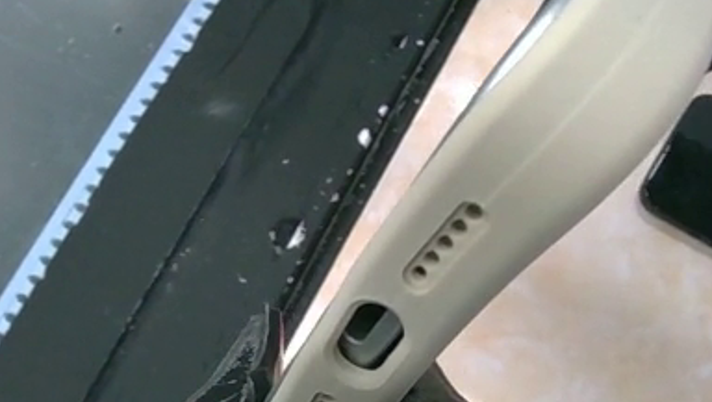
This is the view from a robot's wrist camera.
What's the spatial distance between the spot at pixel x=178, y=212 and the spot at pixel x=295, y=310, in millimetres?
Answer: 79 mm or so.
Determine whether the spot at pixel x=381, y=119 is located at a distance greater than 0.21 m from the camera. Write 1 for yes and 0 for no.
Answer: 1
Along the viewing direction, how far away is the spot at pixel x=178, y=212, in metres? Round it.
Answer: 0.41 m from the camera.
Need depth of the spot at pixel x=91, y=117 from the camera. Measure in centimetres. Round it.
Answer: 43 cm.
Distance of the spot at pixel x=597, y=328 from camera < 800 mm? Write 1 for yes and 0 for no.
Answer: 1
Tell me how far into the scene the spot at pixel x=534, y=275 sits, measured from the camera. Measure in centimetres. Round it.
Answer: The depth is 40 cm.
